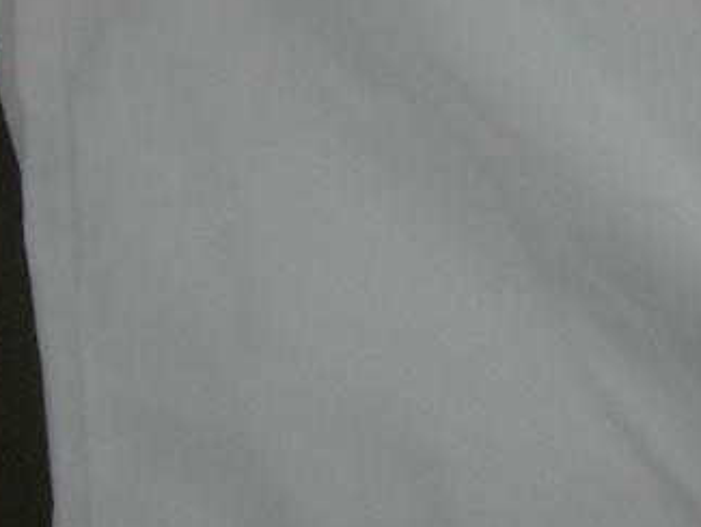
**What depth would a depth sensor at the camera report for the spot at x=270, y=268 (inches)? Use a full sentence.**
The photo places the spot at x=270, y=268 at a depth of 7.3 inches.

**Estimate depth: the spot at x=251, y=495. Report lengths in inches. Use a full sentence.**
In camera coordinates, the spot at x=251, y=495 has a depth of 6.8 inches.

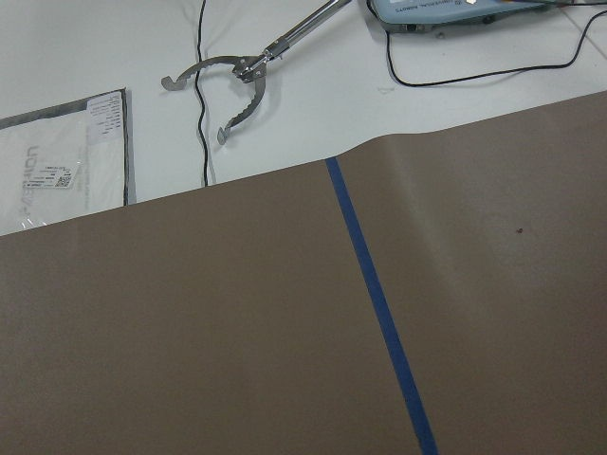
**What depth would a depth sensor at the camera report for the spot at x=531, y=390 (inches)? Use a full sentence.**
The photo places the spot at x=531, y=390 at a depth of 11.2 inches.

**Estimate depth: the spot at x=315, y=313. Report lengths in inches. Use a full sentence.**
In camera coordinates, the spot at x=315, y=313 has a depth of 12.8 inches.

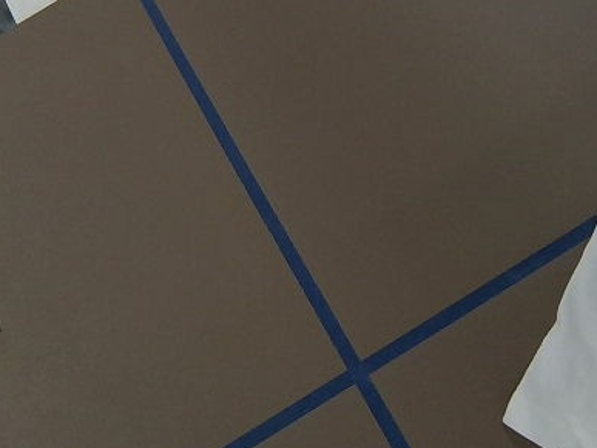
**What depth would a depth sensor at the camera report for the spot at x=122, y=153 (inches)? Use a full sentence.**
The photo places the spot at x=122, y=153 at a depth of 22.0 inches.

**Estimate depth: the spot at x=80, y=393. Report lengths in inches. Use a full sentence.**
In camera coordinates, the spot at x=80, y=393 has a depth of 20.0 inches.

